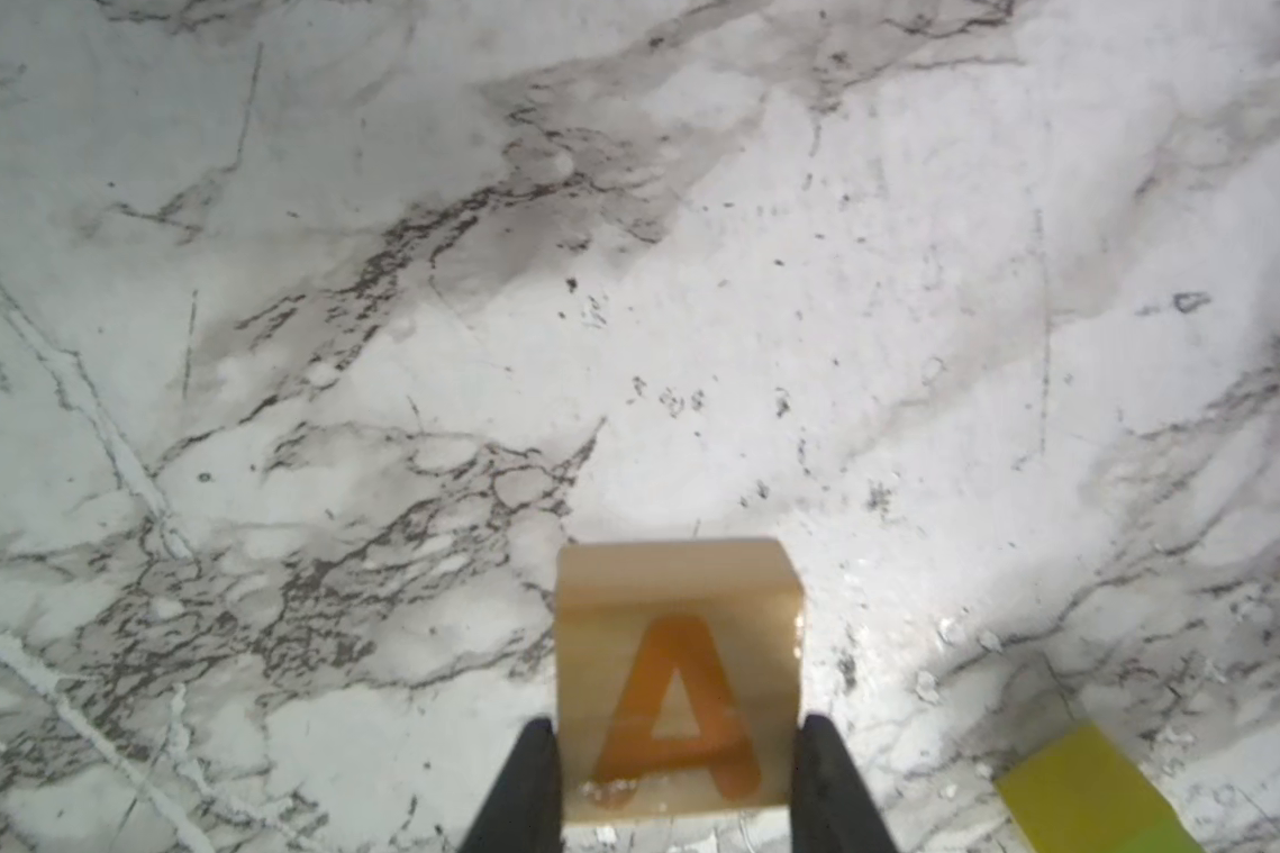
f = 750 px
To pick up the yellow cube at pixel (681, 617), how wide is it across, in centimetres? Digits only. 2.9
